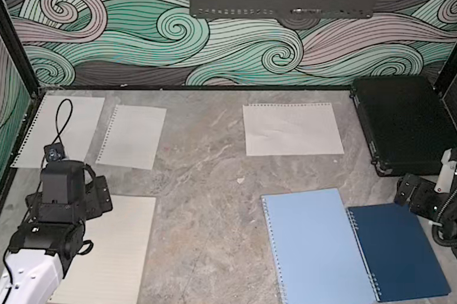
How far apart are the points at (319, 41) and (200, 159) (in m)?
0.460
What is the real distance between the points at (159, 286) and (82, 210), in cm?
27.9
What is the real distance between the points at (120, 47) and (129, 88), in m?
0.123
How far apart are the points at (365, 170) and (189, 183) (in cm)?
43.6
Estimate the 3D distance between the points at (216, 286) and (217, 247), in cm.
8.4
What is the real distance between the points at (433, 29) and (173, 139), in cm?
74.4
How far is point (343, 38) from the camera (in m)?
1.160
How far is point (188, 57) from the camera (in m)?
1.198
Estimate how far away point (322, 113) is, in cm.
118.1
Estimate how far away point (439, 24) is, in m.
1.123
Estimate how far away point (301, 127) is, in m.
1.147
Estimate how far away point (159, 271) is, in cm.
89.3
